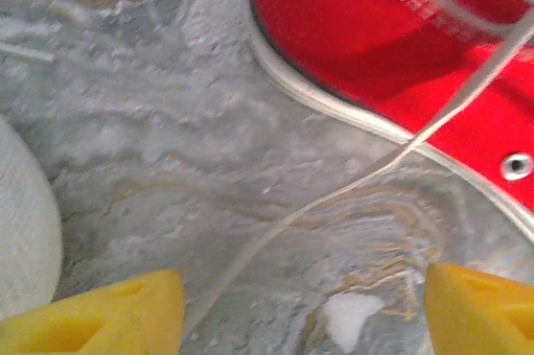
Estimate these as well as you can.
The planar move that aligns the end effector with the red shoe at (x=405, y=51) is 29 mm to the right and 44 mm up.
The red shoe at (x=405, y=51) has a depth from the camera of 113 mm.
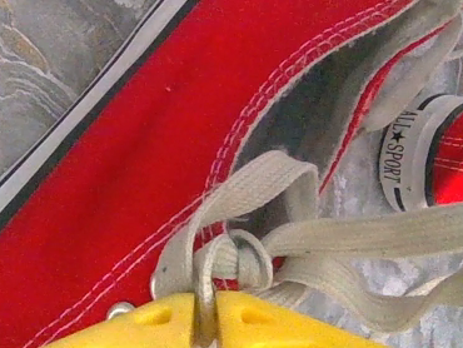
The planar move that aligns the end effector with the red shoe at (x=101, y=195) is 23 mm to the left and 9 mm up.
The red shoe at (x=101, y=195) has a depth from the camera of 115 mm.
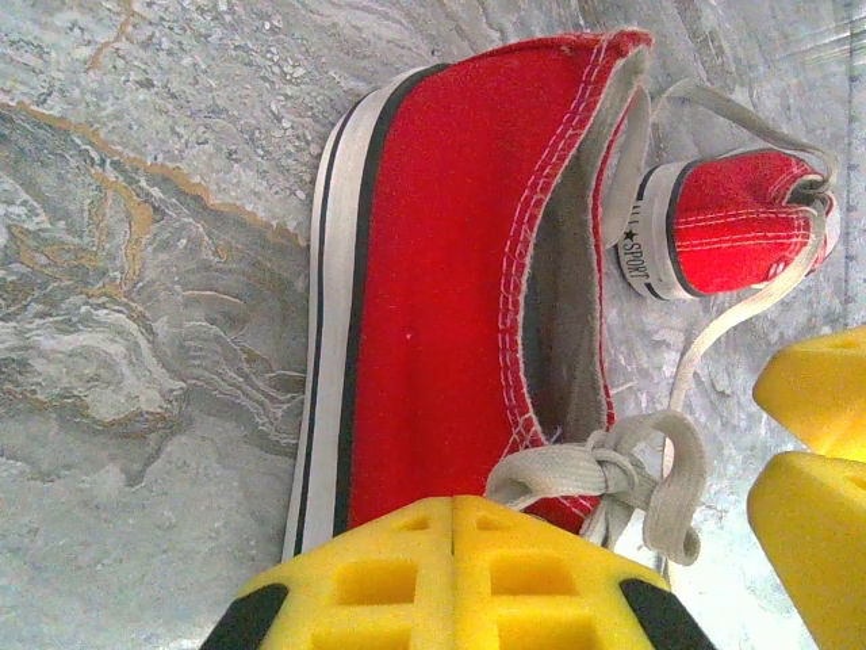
The planar move that aligns the end effector with the knot at (x=596, y=474) is 27 mm to the right and 6 mm up.
The knot at (x=596, y=474) has a depth from the camera of 96 mm.
